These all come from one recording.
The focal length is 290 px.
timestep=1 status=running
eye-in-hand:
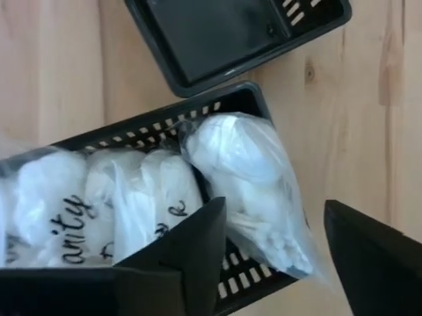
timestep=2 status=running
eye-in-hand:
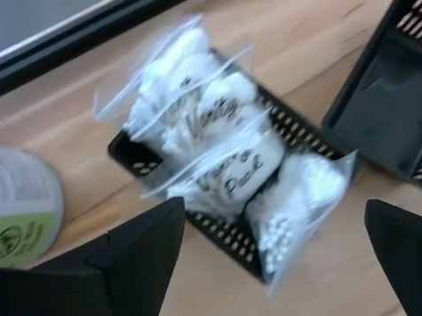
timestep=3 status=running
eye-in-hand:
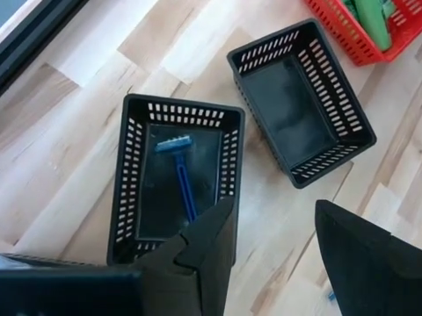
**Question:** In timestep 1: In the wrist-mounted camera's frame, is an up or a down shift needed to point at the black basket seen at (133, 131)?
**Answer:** up

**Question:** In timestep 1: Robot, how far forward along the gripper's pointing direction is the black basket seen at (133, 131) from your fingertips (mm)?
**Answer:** 43 millimeters

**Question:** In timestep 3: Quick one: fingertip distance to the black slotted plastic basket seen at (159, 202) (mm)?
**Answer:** 226 millimeters

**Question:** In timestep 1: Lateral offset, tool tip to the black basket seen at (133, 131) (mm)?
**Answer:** 69 millimeters left

